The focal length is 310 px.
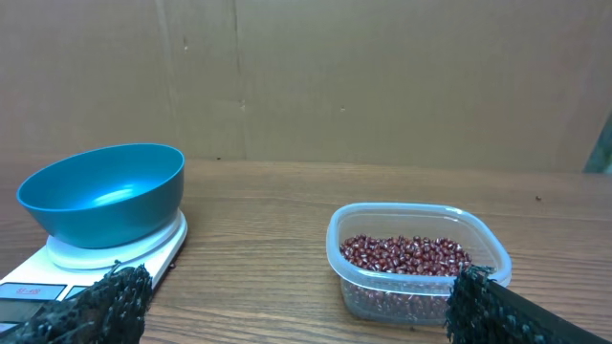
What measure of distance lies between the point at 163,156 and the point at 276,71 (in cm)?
25.8

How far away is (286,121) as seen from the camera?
23.76 inches

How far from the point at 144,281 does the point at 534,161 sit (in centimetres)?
69.4

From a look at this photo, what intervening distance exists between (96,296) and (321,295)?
0.914ft

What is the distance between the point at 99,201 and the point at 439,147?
56.7cm

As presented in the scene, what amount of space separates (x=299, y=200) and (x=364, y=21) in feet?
1.035

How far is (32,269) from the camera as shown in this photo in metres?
0.326

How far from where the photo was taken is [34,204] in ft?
1.078

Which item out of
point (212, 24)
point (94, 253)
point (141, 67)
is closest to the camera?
point (94, 253)

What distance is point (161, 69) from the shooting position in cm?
58.5

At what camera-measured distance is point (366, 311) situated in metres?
0.282

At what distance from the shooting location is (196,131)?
2.071ft

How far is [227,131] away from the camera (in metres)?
0.624

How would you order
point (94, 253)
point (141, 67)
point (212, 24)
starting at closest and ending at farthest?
1. point (94, 253)
2. point (212, 24)
3. point (141, 67)

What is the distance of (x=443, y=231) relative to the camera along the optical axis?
1.122 feet

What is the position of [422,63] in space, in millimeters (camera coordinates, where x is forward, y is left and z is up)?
(533, -205, 184)

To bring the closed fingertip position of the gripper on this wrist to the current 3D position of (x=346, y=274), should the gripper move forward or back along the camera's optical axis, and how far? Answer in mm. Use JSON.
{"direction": "forward", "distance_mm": 164}

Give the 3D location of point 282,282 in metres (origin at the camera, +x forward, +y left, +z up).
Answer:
(0.341, 0.023, -0.123)

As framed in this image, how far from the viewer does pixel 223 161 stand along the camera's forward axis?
636 millimetres

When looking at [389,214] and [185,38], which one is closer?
[389,214]

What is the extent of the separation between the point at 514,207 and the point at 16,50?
0.936m

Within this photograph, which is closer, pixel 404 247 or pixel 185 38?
pixel 404 247

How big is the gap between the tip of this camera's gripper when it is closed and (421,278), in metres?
0.186

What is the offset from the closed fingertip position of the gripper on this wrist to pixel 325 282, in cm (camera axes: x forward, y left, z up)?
(24.6, -2.5, -8.8)

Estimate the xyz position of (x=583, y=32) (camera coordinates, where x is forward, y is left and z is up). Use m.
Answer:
(0.487, -0.442, 0.219)

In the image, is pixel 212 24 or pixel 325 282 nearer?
pixel 325 282

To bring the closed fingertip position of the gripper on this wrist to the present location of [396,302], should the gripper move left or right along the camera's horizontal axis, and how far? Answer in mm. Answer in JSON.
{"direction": "right", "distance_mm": 79}
